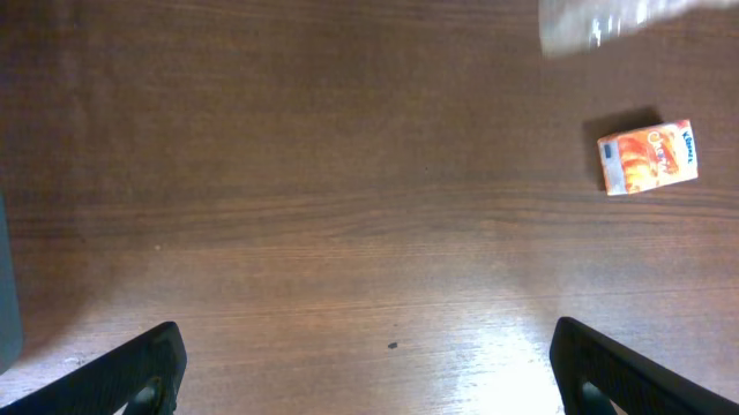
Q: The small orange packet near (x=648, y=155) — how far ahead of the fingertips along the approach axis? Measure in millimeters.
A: 236mm
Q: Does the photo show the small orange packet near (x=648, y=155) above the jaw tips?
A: yes
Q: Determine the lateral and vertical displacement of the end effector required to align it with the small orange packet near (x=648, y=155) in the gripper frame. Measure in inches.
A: 9.4in to the right, then 1.1in down
